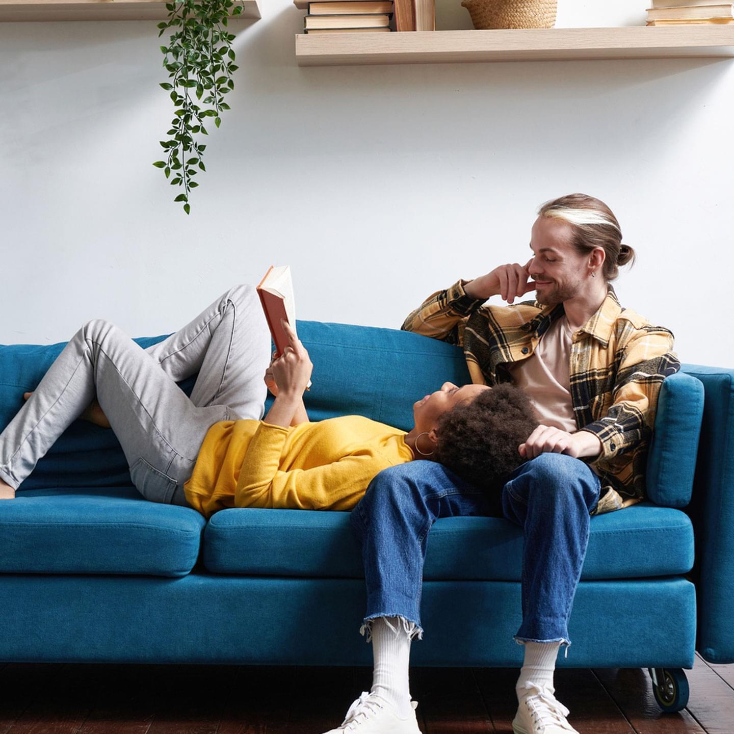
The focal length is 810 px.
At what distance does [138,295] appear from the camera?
269cm

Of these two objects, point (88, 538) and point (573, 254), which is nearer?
point (88, 538)

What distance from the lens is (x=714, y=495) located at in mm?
1674

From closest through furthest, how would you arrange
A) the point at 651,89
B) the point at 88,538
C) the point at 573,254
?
the point at 88,538, the point at 573,254, the point at 651,89

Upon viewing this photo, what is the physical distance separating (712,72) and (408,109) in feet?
3.20

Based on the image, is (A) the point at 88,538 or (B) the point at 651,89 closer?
(A) the point at 88,538

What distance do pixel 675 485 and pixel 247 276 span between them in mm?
1540

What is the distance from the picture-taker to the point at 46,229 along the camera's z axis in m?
2.68

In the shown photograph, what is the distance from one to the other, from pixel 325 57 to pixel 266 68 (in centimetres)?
22

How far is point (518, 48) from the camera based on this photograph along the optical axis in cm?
244

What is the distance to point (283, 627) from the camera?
5.33ft

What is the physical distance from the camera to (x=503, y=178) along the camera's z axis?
2643 millimetres

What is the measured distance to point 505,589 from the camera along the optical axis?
163 centimetres

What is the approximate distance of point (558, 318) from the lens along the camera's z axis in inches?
84.3

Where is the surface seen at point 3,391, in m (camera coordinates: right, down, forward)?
(-0.97, 0.07, 2.15)

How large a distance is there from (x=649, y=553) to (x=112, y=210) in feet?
6.43

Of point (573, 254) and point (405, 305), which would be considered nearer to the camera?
point (573, 254)

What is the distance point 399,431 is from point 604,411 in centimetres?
49

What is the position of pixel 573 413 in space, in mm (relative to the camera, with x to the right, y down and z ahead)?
(505, 114, 1983)

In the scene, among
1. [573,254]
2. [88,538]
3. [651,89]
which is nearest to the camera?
[88,538]

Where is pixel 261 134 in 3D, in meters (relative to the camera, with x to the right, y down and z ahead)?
(-0.35, -0.76, 2.64)

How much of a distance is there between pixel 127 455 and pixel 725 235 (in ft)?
6.50

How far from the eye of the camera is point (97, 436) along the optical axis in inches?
82.8
